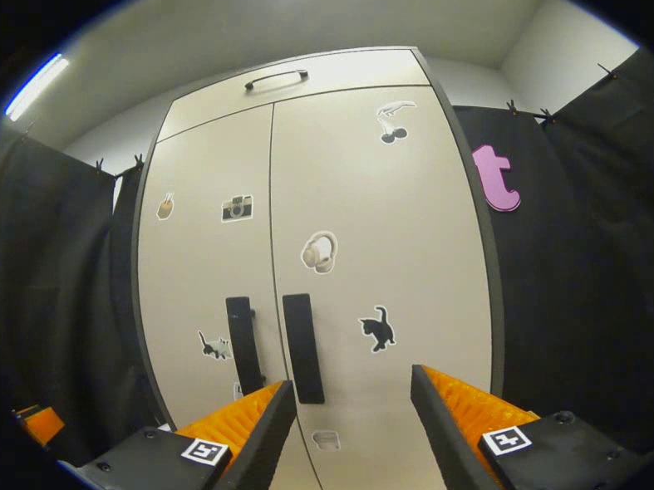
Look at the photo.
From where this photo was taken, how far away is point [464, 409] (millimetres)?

84 millimetres.

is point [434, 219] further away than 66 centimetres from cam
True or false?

False.

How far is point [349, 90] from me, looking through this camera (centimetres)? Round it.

36 centimetres.

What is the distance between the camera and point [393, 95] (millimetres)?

340 millimetres.

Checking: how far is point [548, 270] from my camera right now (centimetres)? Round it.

64 centimetres.

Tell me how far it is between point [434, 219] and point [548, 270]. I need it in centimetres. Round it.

70 centimetres.

